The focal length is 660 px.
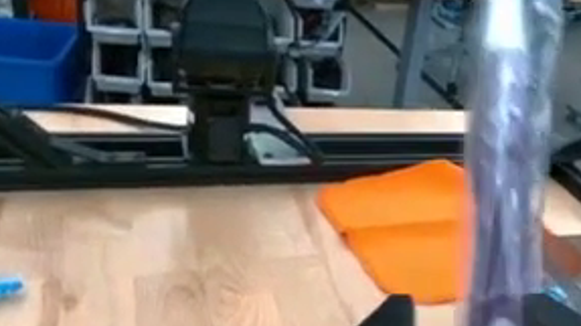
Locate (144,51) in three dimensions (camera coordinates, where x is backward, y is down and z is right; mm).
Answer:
(-2215, -349, -448)

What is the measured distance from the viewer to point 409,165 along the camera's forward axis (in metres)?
0.665

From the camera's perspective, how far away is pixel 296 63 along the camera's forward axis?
2338mm

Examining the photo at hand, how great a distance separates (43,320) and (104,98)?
1.881m

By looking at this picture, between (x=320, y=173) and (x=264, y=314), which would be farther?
(x=320, y=173)

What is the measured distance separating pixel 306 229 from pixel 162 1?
5.832 ft

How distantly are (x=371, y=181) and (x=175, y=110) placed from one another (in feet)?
0.819

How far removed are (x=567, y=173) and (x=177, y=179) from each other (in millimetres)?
408

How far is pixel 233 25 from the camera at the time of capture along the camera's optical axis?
1.838 ft

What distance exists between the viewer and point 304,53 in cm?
229.4

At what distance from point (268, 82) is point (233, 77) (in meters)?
0.031

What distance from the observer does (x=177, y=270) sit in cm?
50.6

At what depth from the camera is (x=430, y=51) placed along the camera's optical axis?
3.643 metres

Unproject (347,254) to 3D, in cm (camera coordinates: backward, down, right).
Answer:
(-54.0, 7.6, 4.8)

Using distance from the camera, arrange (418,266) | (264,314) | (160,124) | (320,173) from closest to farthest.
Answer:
(264,314) → (418,266) → (320,173) → (160,124)

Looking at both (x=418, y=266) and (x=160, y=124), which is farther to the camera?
(x=160, y=124)

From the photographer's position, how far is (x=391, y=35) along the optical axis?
399.6 centimetres

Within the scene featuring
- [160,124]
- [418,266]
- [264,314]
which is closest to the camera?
[264,314]

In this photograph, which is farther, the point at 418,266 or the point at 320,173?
the point at 320,173

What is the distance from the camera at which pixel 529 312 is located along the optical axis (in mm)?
96

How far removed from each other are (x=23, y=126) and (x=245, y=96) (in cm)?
18.1

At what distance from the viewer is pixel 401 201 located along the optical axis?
0.608 metres

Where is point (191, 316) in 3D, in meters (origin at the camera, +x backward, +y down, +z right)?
(-0.459, 0.106, -0.066)
